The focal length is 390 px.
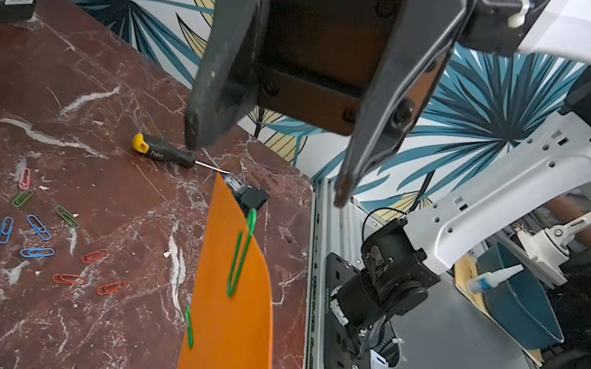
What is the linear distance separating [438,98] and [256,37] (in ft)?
2.072

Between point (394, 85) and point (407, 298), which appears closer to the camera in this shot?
point (394, 85)

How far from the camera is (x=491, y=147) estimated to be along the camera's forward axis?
771 millimetres

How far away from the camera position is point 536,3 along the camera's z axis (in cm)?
25.8

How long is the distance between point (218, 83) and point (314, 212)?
59.4 centimetres

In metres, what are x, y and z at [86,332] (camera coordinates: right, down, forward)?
(-0.180, 0.119, 0.312)

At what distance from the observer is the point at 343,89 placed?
0.184 m

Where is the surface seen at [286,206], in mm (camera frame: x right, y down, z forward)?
(-18, 36, 653)

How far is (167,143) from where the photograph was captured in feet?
1.704

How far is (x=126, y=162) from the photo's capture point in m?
0.478

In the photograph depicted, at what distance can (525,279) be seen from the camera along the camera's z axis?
3.260 ft

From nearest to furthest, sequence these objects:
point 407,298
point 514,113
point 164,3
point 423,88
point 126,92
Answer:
point 423,88 < point 407,298 < point 126,92 < point 164,3 < point 514,113

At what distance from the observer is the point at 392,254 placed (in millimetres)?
473

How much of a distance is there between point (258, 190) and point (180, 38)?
0.305 metres

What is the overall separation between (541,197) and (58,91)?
56.8cm

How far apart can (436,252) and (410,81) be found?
1.166ft

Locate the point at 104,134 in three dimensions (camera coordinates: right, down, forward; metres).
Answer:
(-0.245, -0.059, 0.486)

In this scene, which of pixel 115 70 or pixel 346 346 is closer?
pixel 346 346

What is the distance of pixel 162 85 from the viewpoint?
64.6 centimetres

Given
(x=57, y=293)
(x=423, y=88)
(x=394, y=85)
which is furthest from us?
(x=57, y=293)

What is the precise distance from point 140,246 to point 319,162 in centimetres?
44.8

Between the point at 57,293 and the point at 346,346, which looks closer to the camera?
the point at 57,293

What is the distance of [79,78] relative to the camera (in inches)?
20.66
